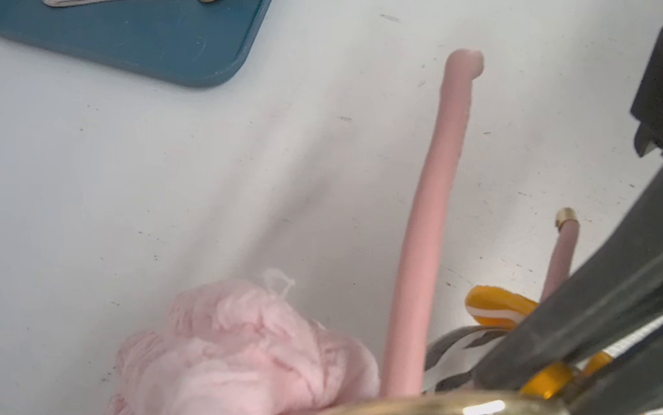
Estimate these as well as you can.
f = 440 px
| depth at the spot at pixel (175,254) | 29.4 cm |
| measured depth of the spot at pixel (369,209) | 29.8 cm |
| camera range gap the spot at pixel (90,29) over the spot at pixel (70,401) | 11.6 cm |
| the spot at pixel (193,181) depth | 31.6 cm |
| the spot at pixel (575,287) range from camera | 7.7 cm |
